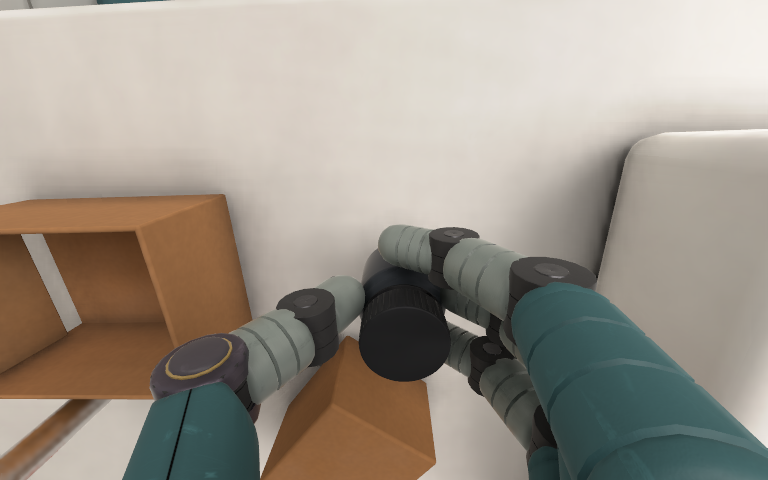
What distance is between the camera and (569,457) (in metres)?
0.06

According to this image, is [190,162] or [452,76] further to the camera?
[190,162]

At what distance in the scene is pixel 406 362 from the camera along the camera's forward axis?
6.63 inches

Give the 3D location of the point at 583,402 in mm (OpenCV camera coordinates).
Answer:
(42, 34, 63)

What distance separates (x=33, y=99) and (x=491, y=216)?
1.335 ft

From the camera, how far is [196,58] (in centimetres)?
23.8

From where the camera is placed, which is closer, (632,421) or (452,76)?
(632,421)

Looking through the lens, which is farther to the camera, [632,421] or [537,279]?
[537,279]

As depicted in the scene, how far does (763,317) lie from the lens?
0.502ft

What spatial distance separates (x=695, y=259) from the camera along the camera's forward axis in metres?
0.18

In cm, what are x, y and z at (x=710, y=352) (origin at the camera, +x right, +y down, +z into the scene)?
(19.3, 6.6, 17.7)

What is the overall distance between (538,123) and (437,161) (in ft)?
0.28

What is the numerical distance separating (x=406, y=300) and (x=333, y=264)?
148 mm

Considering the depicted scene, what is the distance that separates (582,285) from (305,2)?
0.853ft

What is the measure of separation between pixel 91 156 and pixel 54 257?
11.9 centimetres

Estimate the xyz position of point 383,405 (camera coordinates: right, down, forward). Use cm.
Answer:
(0.0, 15.1, 27.2)

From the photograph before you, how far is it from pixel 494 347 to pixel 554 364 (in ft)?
0.37

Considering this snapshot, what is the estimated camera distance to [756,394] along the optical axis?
0.16 metres

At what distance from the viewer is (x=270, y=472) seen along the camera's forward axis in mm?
270

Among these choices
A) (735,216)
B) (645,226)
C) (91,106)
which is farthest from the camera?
(91,106)

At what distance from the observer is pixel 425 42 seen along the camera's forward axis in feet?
0.75

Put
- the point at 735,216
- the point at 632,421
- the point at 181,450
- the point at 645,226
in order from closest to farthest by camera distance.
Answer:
1. the point at 632,421
2. the point at 181,450
3. the point at 735,216
4. the point at 645,226

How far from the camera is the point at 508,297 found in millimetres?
115
